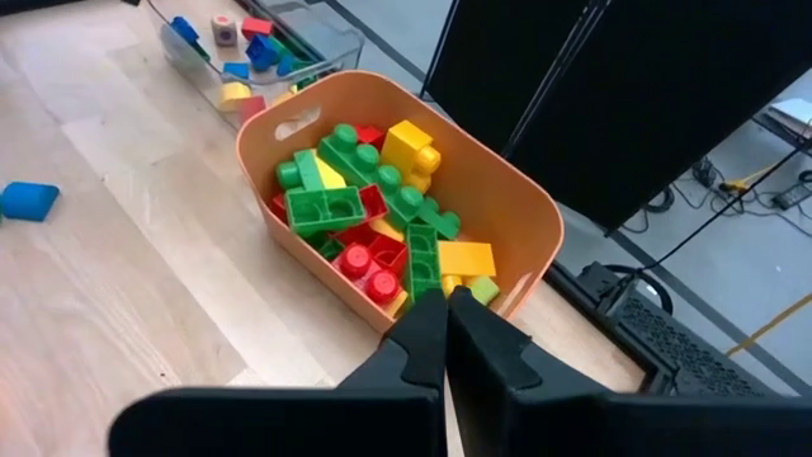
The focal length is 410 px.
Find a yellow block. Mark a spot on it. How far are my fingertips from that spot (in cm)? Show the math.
Where the fingertips would meet: pixel (446, 300), depth ~ 10.9 cm
Yellow block: pixel (466, 258), depth ~ 42.9 cm
Forward = object depth - fingertip depth = 42.9 - 10.9 = 32.0 cm
Right of the fingertips ~ 5.2 cm
Down from the fingertips ~ 1.1 cm
Straight-line distance = sqrt(forward**2 + right**2 + down**2) = sqrt(32.0**2 + 5.2**2 + 1.1**2) = 32.4 cm
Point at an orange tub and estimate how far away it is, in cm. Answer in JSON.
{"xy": [505, 208], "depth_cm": 41.7}
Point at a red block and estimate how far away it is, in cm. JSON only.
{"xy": [255, 26], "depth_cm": 55.0}
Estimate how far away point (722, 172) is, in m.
2.114
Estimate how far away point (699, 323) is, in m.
1.573
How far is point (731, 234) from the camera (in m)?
1.899
